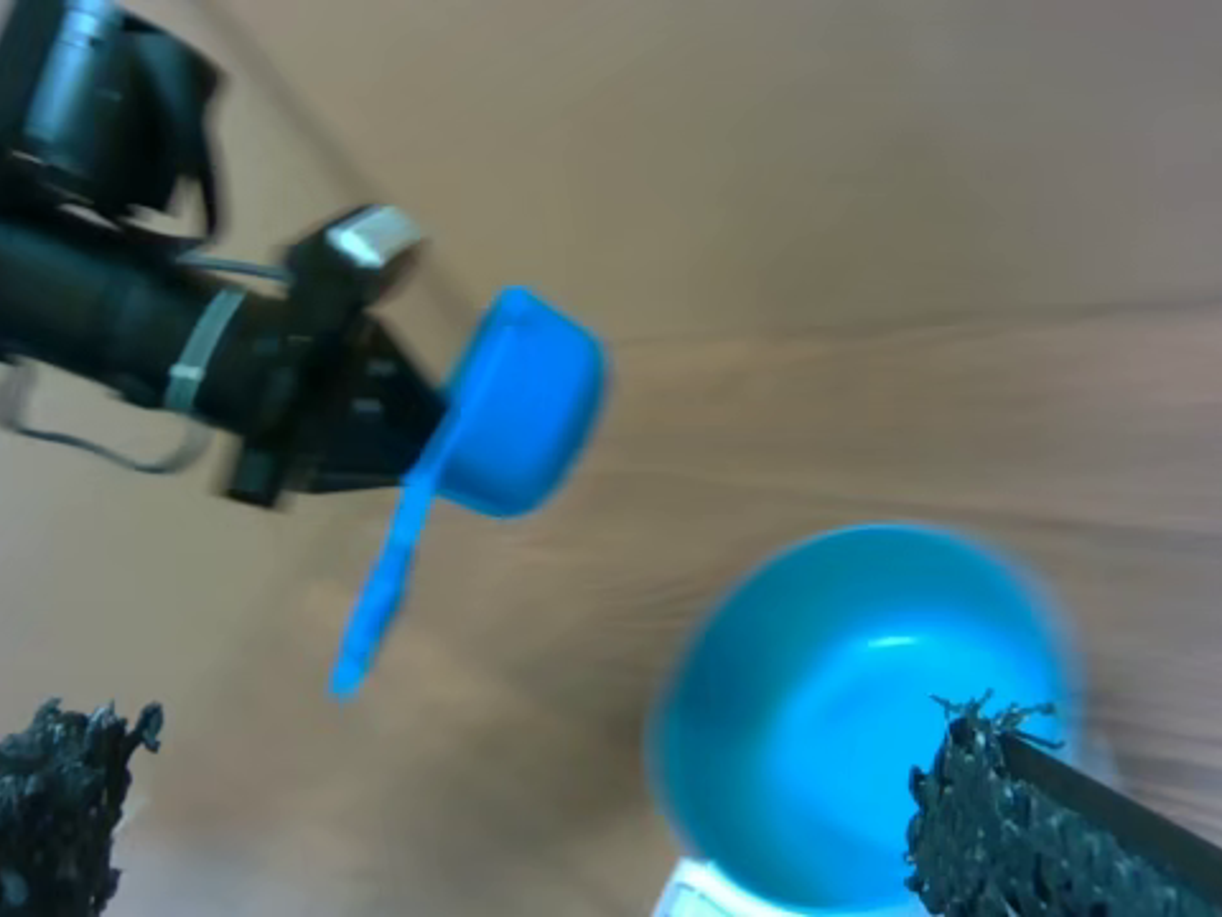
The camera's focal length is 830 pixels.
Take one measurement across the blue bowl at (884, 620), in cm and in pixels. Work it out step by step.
Physical size ≈ 16.7 cm
Edge pixels: (701, 855), (1012, 568)
Apparent size = √((1012 − 701)² + (855 − 568)²) = 423 px
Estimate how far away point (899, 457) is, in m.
0.539
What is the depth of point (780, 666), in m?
0.410
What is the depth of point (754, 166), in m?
0.600
